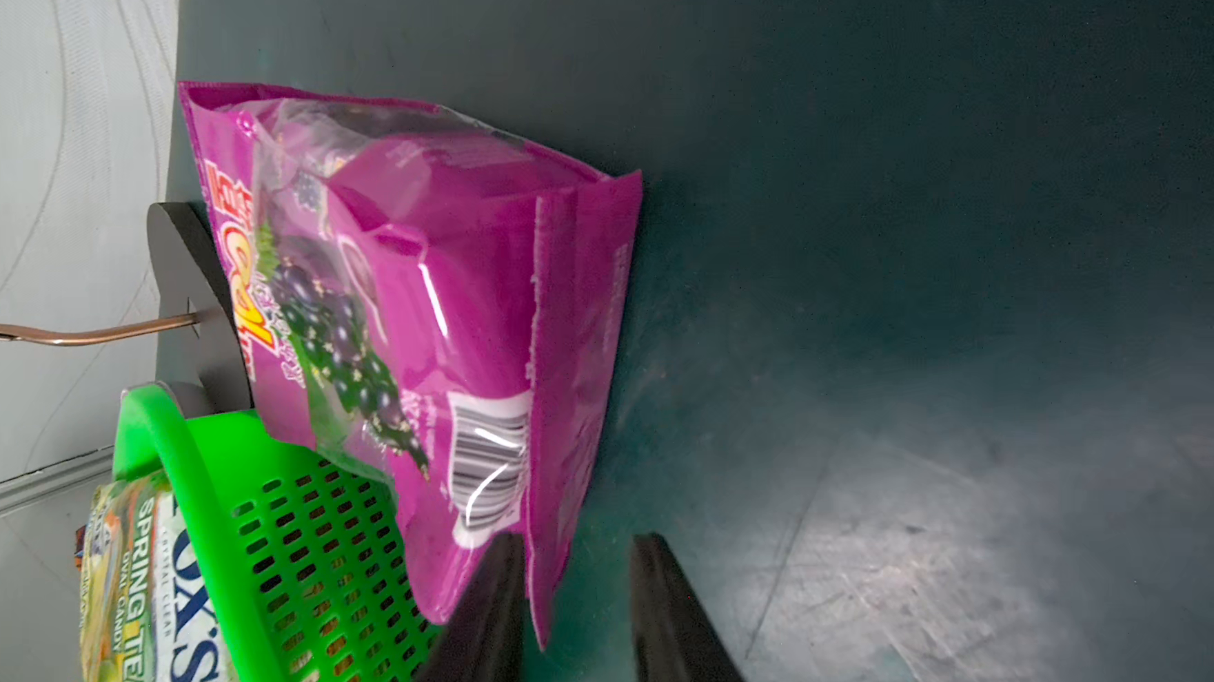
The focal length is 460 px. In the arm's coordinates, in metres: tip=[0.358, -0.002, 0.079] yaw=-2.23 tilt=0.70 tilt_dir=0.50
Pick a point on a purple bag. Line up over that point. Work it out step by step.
Purple bag: pixel (449, 296)
Going straight down, the gripper lands at: (695, 436)
Error right in the image ≈ -0.029 m
Error up in the image ≈ 0.049 m
Image right, in the arm's axes = (cos(yaw), sin(yaw)) = (cos(-2.23), sin(-2.23)) = (-0.612, -0.790)
Image up, in the arm's axes = (-sin(yaw), cos(yaw)) = (0.790, -0.612)
Move = error right × image right + error up × image up = -0.029 × (-0.612, -0.790) + 0.049 × (0.790, -0.612) = (0.056, -0.007) m
Target = tip + move = (0.358, -0.002) + (0.056, -0.007) = (0.414, -0.009) m
Distance to move = √(0.056² + (-0.007)²) = 0.056 m
Lined up already (within 0.02 m)? 0.056 ≥ 0.02, so no
